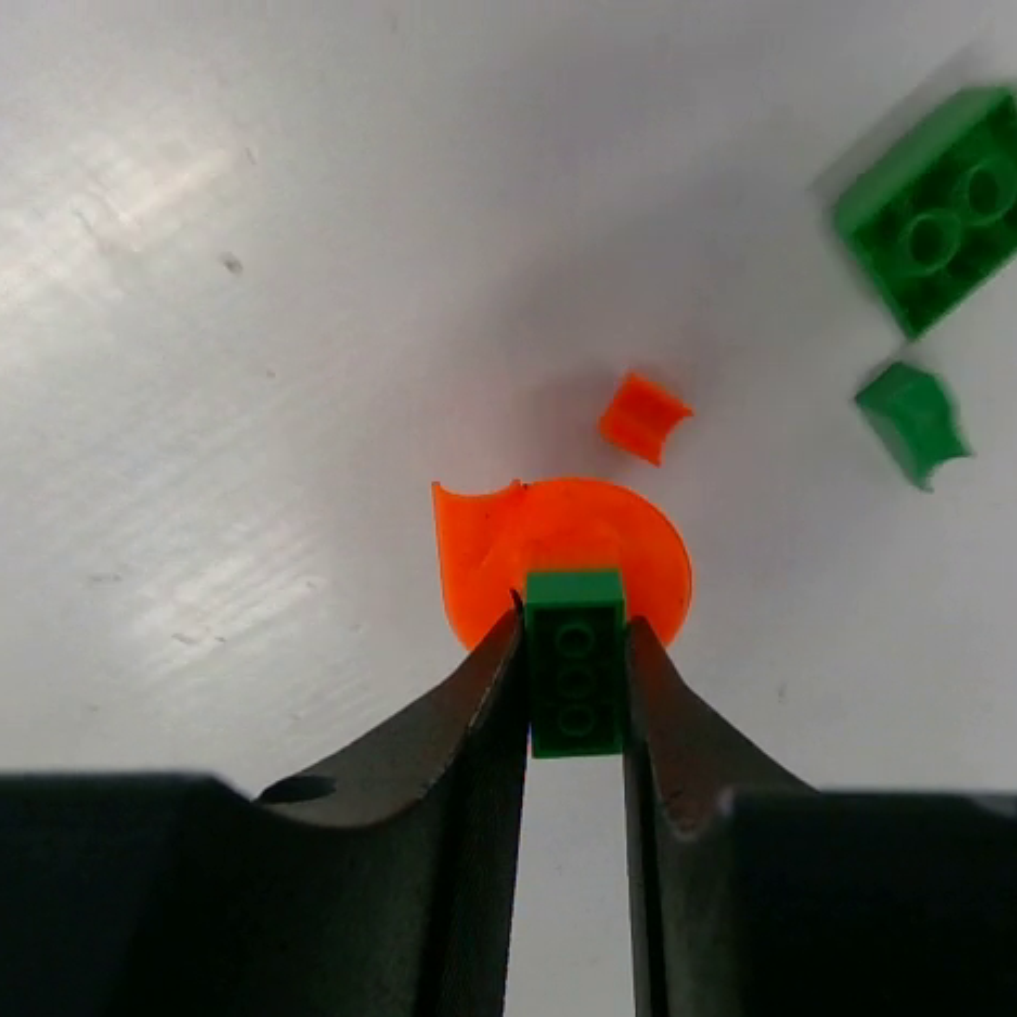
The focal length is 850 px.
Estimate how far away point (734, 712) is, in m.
0.24
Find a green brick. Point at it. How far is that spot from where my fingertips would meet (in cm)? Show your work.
Where the fingertips would meet: at (576, 627), depth ~ 14.9 cm
Green brick: at (963, 194), depth ~ 16.9 cm
Ahead = object depth - fingertip depth = 16.9 - 14.9 = 2.0 cm
Right of the fingertips ~ 7.7 cm
Down from the fingertips ~ -8.4 cm
Straight-line distance = sqrt(ahead**2 + right**2 + down**2) = sqrt(2.0**2 + 7.7**2 + (-8.4)**2) = 11.6 cm
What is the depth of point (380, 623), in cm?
20.4
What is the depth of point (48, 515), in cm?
17.7
